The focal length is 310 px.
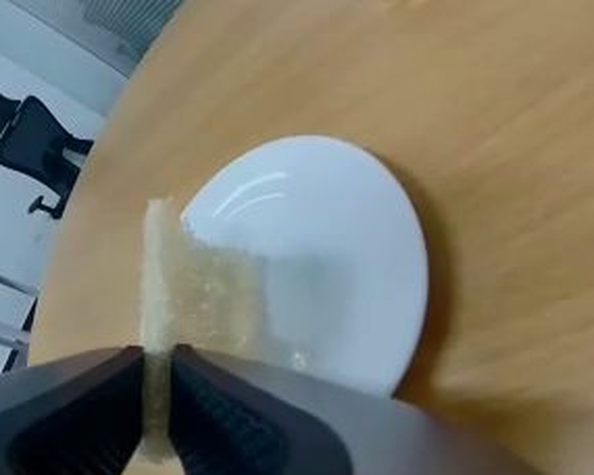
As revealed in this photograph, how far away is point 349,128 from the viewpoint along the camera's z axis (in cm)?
16.9

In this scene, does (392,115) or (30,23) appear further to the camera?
(30,23)

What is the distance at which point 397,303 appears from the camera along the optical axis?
119 mm

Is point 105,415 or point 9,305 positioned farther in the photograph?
point 9,305

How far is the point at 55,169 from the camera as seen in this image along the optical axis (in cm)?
149.1

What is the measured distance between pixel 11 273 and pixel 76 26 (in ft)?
7.913

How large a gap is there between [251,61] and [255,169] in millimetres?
138

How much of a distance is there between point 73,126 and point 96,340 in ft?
9.749

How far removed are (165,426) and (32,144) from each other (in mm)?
2004

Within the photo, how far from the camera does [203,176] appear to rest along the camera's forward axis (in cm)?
23.2

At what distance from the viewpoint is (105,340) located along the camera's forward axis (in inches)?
8.66

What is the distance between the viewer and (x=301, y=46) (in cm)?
22.0

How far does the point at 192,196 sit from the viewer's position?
0.752 ft

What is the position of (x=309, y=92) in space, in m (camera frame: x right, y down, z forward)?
(0.012, -0.091, 0.197)

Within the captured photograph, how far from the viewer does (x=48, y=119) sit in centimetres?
142.7

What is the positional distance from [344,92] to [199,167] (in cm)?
12.6

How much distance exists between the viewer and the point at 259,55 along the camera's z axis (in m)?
0.251

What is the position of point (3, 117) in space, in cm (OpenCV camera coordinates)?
(-159.0, -66.7, 114.5)

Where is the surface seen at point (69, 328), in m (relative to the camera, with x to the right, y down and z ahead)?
(-0.224, 0.105, 0.266)

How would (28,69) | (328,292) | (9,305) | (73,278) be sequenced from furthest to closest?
(9,305)
(28,69)
(73,278)
(328,292)

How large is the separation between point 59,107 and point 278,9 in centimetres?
296.1

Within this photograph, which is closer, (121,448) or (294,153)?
(121,448)

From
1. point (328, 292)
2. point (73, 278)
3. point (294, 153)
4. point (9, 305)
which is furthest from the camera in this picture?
point (9, 305)
